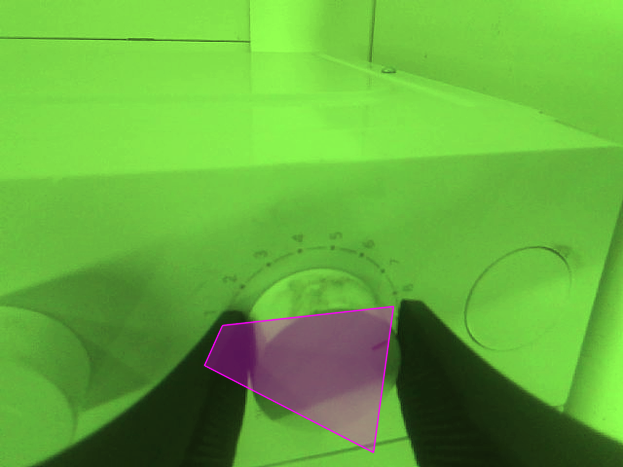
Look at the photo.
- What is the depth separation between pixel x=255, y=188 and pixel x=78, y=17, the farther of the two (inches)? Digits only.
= 10.7
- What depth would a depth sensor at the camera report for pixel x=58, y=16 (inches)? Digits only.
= 15.9
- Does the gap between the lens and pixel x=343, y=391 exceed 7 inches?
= No.
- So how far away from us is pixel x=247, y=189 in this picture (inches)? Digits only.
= 5.2
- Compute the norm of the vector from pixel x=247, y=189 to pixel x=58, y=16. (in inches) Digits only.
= 13.6
